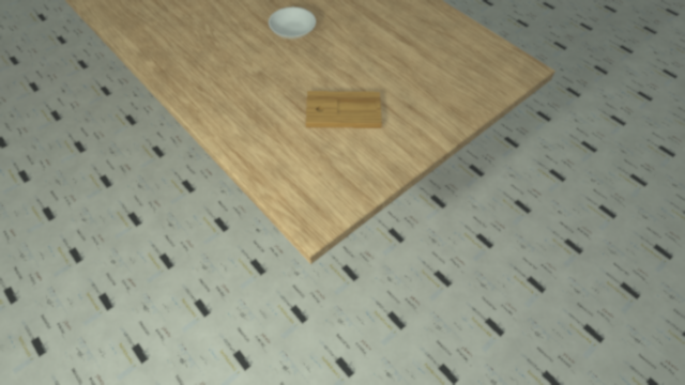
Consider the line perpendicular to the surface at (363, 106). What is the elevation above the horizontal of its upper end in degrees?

87 degrees

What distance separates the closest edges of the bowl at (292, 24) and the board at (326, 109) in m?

0.16 meters

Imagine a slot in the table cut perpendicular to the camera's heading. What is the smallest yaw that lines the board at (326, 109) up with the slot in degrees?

0 degrees

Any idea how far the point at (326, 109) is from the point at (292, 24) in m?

0.30 meters

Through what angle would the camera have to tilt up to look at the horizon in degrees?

55 degrees

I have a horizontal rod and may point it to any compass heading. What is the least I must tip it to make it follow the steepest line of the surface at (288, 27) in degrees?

2 degrees

